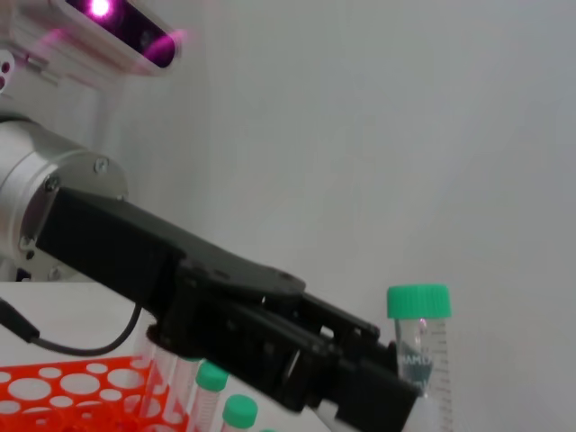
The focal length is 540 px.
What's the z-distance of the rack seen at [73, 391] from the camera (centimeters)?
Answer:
approximately 45.7cm
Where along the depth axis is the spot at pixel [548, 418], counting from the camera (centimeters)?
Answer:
approximately 39.5cm
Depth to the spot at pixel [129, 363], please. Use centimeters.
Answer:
approximately 50.3cm
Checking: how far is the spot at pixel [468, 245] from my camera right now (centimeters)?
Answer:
approximately 44.9cm
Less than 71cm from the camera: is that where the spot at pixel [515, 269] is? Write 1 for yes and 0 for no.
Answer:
1
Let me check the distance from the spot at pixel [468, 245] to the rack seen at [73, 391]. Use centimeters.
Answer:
approximately 34.8cm
